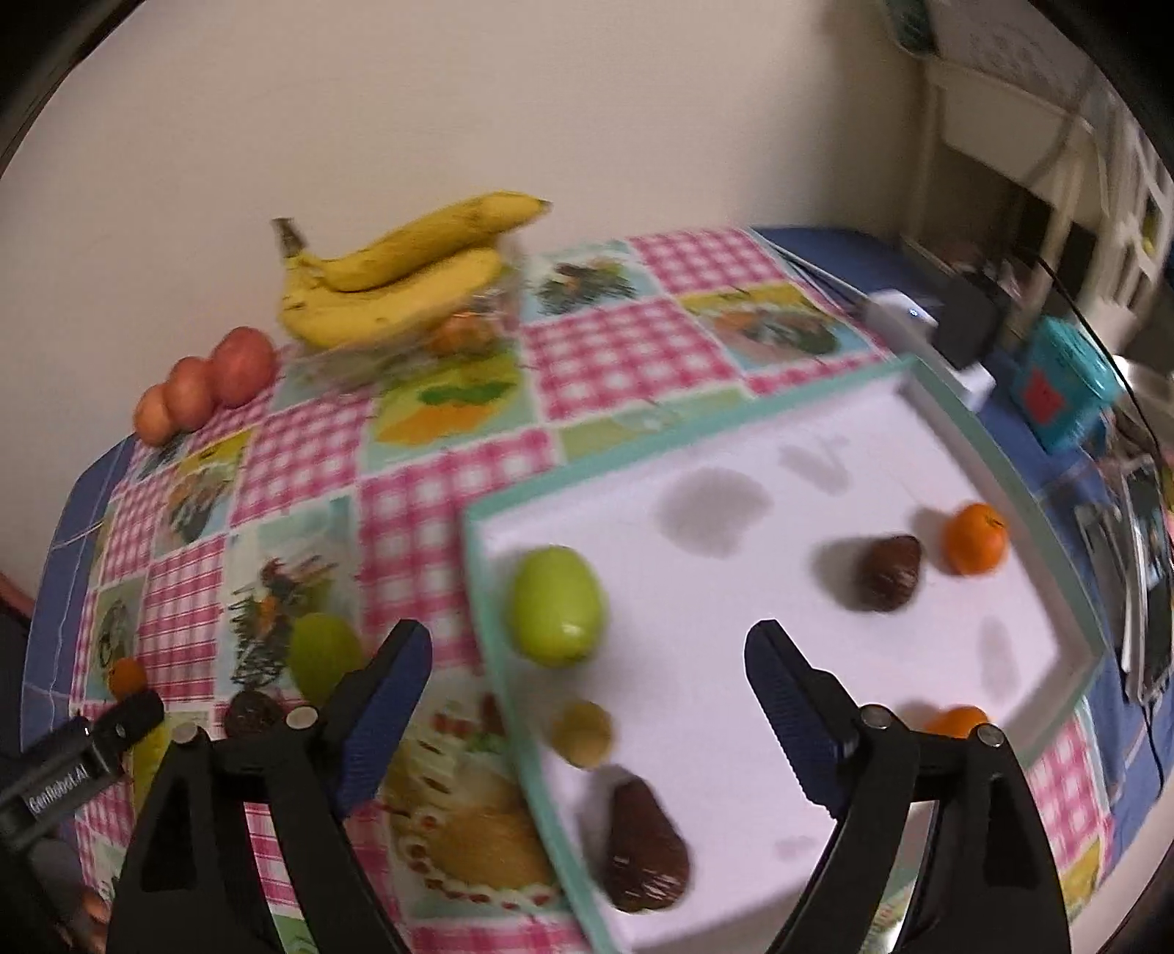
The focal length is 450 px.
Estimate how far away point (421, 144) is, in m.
0.284
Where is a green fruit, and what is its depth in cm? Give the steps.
Position in the image: (556, 601)
Edge pixels: (557, 546), (557, 666)
Span in pixels = 666 − 546 = 120 px
Actual span ≈ 4.8 cm
Depth = focal length × actual span / span in pixels = 450 × 4.8 / 120 = 18.0 cm
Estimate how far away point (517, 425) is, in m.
0.260
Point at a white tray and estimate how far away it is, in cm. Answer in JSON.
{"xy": [821, 468], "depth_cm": 22.1}
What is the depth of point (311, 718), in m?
0.066
